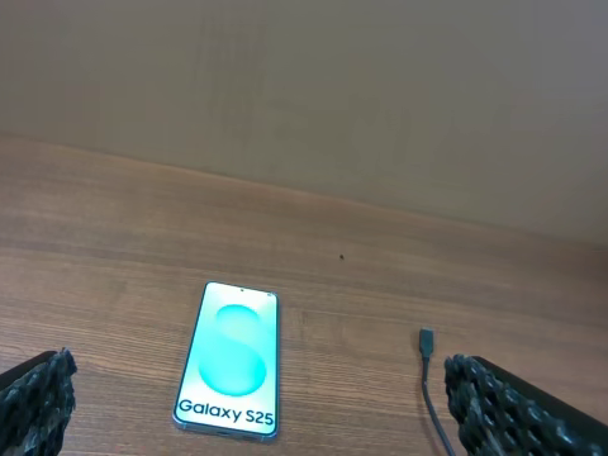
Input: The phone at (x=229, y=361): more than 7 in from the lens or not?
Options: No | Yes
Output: Yes
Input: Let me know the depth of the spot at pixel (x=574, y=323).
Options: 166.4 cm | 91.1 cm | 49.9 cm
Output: 49.9 cm
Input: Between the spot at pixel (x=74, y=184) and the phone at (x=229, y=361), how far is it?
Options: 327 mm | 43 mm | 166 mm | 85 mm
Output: 327 mm
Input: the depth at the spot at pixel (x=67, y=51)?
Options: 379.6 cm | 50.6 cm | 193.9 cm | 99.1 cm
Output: 50.6 cm
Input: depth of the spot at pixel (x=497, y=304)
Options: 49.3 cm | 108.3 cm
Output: 49.3 cm
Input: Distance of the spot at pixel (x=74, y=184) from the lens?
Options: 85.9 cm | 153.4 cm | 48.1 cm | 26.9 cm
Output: 48.1 cm
